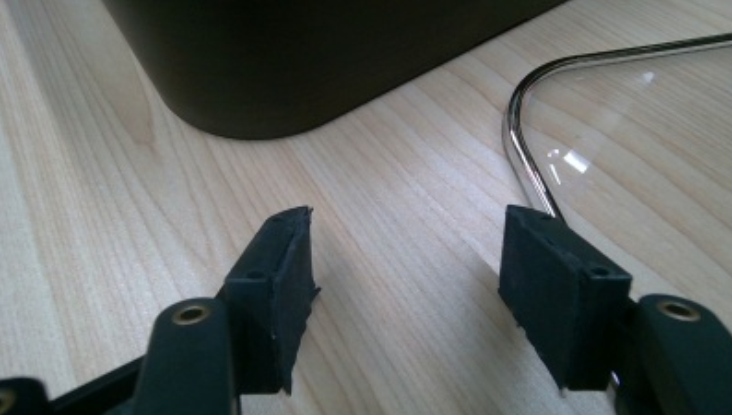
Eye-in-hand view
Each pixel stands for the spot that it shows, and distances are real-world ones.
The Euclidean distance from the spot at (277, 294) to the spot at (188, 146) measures 9.0 centimetres.
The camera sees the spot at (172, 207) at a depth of 12.1 centimetres.
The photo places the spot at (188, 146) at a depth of 13.4 centimetres.
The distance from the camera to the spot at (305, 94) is 12.1 centimetres.
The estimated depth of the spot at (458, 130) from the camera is 13.6 centimetres.
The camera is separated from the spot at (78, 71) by 15.5 centimetres.
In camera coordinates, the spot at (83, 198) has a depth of 12.4 centimetres.
